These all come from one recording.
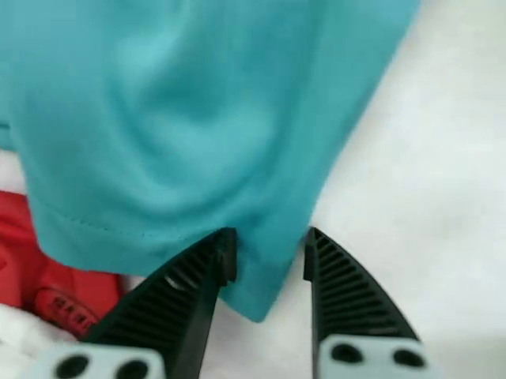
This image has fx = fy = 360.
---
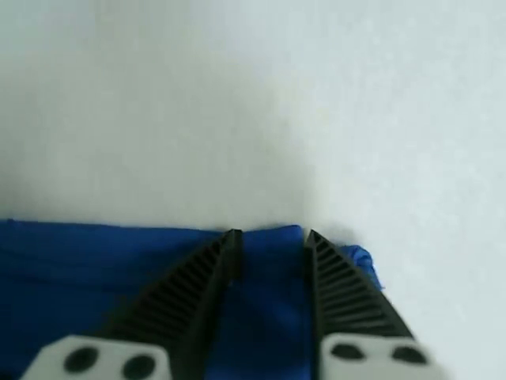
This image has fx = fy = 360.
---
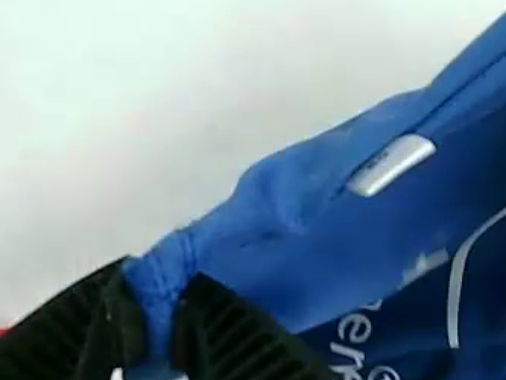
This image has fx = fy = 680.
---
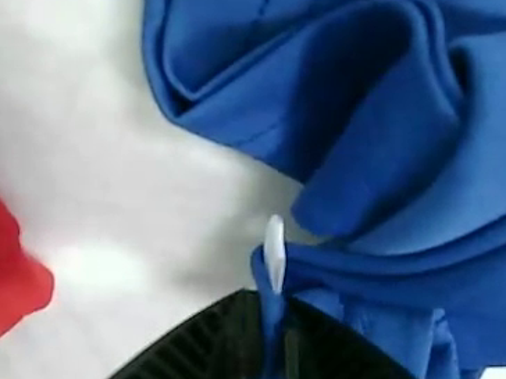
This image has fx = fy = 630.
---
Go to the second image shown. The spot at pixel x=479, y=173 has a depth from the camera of 5 in.
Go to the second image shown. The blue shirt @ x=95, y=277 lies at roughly 5 in from the camera.
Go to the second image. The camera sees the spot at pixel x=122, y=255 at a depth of 5 in.
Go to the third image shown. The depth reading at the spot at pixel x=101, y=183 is 13 in.
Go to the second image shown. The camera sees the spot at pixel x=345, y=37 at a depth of 5 in.
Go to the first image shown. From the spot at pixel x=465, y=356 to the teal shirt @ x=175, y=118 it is 5 in.
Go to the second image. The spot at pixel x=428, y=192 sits 5 in from the camera.
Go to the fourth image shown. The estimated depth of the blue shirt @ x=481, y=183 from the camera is 5 in.
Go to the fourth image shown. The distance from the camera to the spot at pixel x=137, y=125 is 5 in.
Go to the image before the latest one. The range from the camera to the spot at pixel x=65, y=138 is 14 in.
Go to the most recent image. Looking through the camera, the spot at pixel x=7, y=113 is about 5 in away.
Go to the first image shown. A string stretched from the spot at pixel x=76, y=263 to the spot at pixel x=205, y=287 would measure 2 in.
